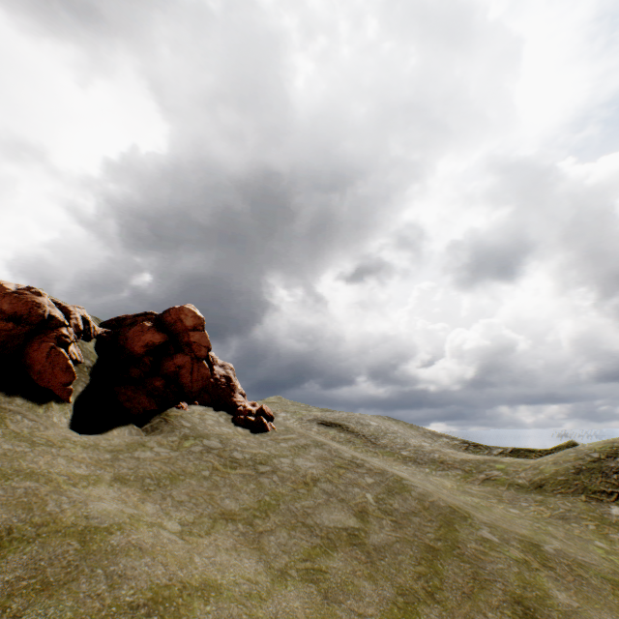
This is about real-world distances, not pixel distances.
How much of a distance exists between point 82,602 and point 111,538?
1.95 meters

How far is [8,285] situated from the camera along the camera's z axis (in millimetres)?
16516

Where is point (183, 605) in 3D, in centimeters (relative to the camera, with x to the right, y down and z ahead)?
(-296, 696, 727)

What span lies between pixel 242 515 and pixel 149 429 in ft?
29.6

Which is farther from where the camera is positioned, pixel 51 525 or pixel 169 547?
pixel 169 547

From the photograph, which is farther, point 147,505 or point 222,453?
point 222,453

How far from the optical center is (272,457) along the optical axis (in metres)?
18.3

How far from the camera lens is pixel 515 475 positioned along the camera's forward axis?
29391mm

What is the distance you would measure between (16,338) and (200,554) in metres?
14.5

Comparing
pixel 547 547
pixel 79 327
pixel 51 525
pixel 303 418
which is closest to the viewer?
pixel 51 525

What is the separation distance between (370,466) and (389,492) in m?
2.79

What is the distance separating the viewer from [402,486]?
17891 mm

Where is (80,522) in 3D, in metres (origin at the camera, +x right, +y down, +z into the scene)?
(-6.38, 5.95, 8.63)

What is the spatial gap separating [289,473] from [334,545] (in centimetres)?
522

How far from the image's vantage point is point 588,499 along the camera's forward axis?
23.5 meters

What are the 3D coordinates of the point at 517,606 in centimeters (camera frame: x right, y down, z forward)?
(733, 1046, 1088)

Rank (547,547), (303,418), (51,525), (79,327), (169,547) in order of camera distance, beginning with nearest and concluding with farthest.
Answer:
1. (51,525)
2. (169,547)
3. (547,547)
4. (79,327)
5. (303,418)

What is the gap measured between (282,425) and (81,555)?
59.2ft

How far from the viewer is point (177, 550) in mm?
9141

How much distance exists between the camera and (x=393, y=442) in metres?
39.6

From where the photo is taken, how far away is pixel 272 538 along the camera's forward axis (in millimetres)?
11883

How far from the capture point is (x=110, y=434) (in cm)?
1662

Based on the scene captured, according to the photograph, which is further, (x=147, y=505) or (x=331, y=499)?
(x=331, y=499)
